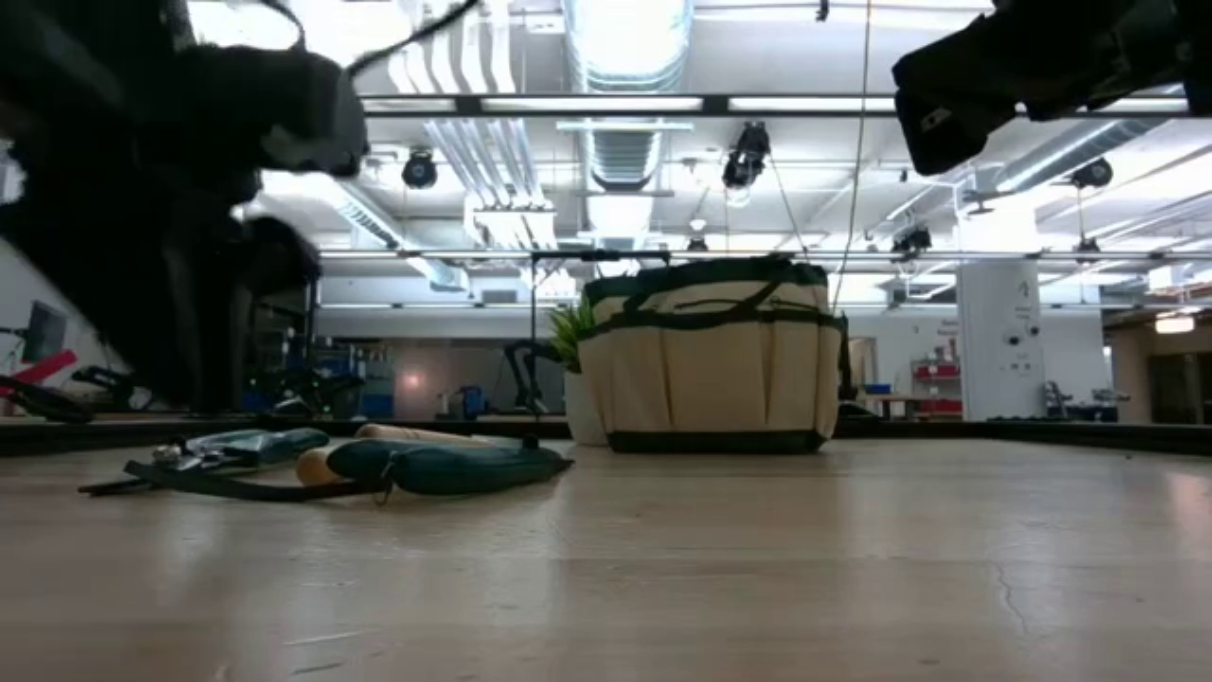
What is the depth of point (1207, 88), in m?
0.351
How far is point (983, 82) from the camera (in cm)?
29.7
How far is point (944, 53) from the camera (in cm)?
29.6
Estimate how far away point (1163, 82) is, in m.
0.333
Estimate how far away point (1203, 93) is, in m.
0.353
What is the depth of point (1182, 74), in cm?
33.0
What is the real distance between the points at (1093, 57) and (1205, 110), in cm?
14.7
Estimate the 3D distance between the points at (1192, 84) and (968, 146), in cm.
12.7
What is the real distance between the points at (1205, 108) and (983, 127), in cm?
14.2
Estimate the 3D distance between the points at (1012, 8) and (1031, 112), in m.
0.071
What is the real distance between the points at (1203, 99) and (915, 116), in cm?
14.9
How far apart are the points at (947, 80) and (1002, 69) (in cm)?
2.4
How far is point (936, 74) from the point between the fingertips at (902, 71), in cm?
1.5
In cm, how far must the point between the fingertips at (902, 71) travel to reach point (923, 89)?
1.6
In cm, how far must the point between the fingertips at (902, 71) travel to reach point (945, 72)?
1.9
